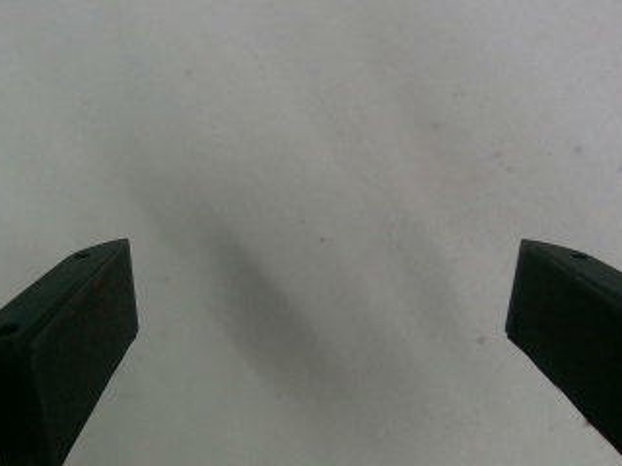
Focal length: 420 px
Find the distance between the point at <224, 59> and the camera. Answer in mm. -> 127 mm
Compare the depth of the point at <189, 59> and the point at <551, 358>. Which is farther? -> the point at <189, 59>
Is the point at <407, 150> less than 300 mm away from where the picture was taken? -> yes
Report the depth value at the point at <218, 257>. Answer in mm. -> 131 mm
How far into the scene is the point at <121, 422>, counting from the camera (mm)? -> 133 mm
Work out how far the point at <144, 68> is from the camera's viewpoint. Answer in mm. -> 126 mm
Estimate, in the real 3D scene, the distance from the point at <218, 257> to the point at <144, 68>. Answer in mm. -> 62 mm
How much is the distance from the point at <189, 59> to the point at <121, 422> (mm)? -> 118 mm
